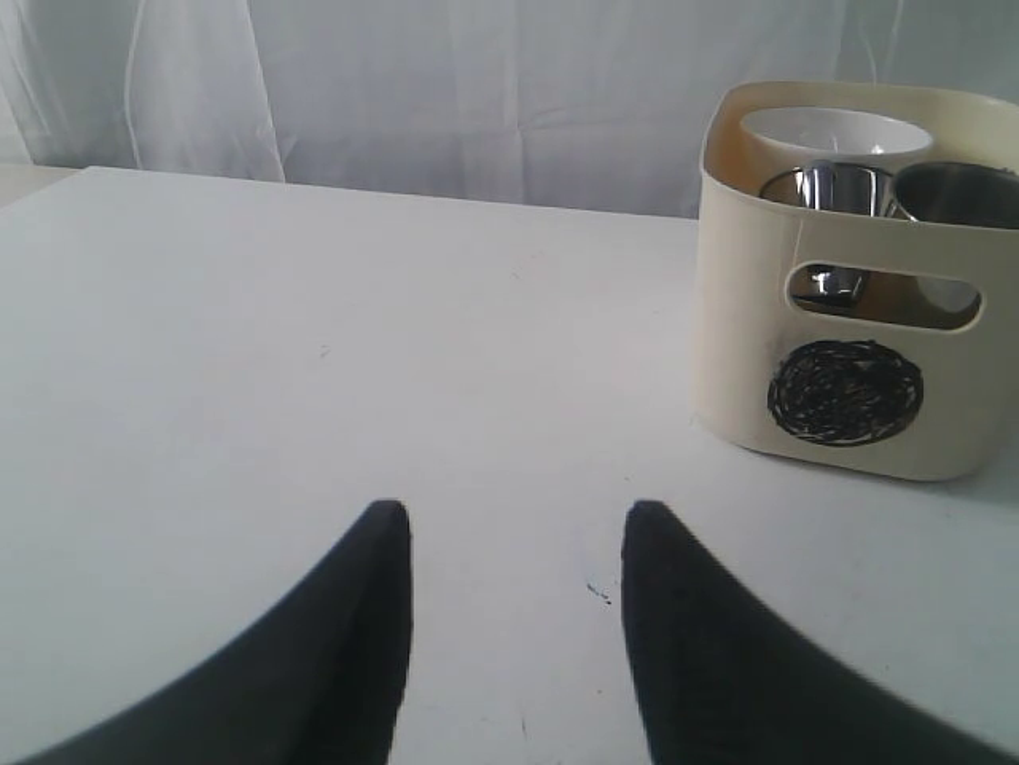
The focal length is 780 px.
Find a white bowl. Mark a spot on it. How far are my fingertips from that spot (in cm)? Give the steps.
Where the fingertips would meet: at (517, 556), depth ≈ 12.0 cm
White bowl: at (790, 136), depth ≈ 58.6 cm
Forward = object depth − fingertip depth = 58.6 − 12.0 = 46.6 cm
Right of the fingertips ≈ 20.9 cm
Down from the fingertips ≈ -18.8 cm
Straight-line distance = √(forward² + right² + down²) = √(46.6² + 20.9² + (-18.8)²) = 54.4 cm
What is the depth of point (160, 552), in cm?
38.0
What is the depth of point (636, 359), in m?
0.545
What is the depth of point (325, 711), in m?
0.072
